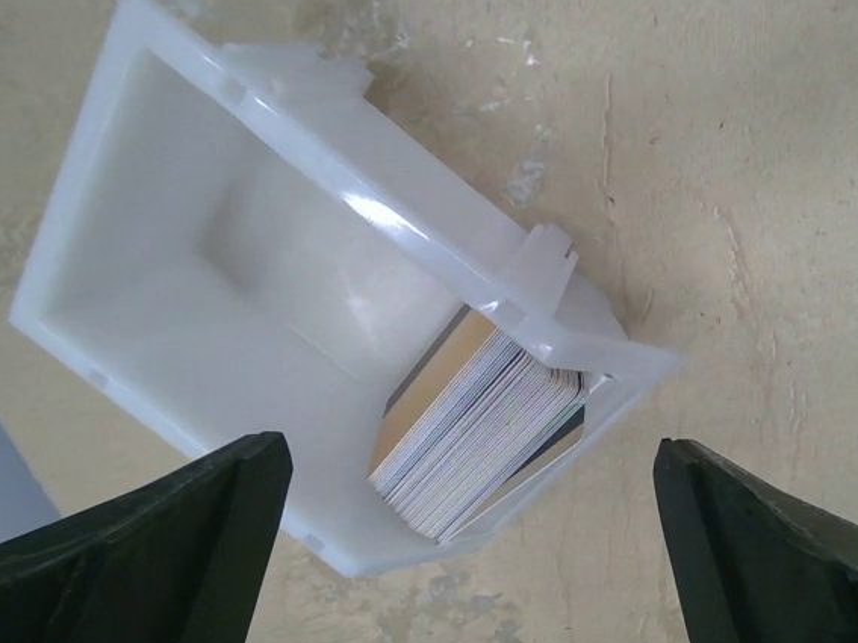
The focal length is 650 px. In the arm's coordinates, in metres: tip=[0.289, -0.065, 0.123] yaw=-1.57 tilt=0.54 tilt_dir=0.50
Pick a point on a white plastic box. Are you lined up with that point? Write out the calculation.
White plastic box: at (265, 251)
Where the gripper would land: (528, 356)
Offset right in the picture ≈ -0.125 m
Offset up in the picture ≈ 0.012 m
Picture right, in the arm's axes = (cos(yaw), sin(yaw)) = (cos(-1.57), sin(-1.57)) = (0.001, -1.000)
Picture up, in the arm's axes = (-sin(yaw), cos(yaw)) = (1.000, 0.001)
Move = offset right × picture right + offset up × picture up = -0.125 × (0.001, -1.000) + 0.012 × (1.000, 0.001) = (0.012, 0.125) m
Target = tip + move = (0.289, -0.065) + (0.012, 0.125) = (0.301, 0.060) m
Length of the move = √(0.012² + 0.125²) = 0.126 m
Lined up (within 0.02 m)? 0.126 ≥ 0.02, so no
